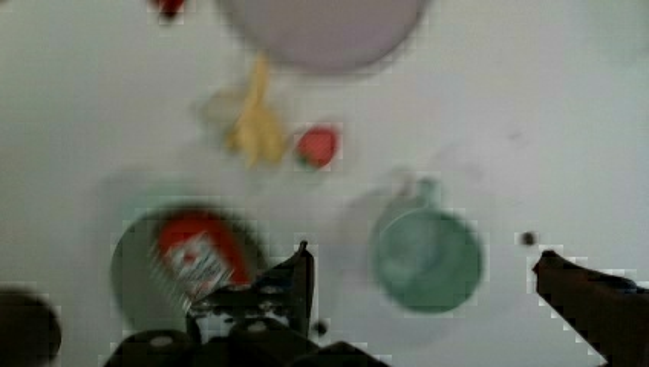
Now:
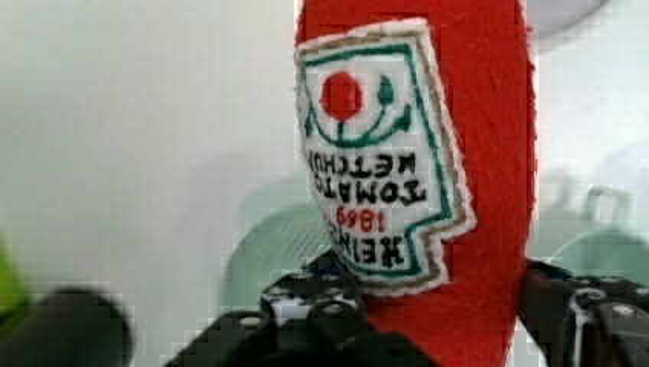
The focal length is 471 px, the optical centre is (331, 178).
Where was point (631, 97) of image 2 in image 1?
out of view
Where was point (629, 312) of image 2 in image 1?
on the gripper
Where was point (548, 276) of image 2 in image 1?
on the gripper
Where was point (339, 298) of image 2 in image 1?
on the gripper
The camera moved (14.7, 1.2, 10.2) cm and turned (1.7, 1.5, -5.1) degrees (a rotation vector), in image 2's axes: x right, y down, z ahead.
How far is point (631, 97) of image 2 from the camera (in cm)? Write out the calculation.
In image 1: out of view, so can't triangulate
Depth by eye ≈ 45.0 cm
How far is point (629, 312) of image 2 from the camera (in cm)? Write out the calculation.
In image 1: it moves with the camera, so can't triangulate
Depth by eye ≈ 10.9 cm
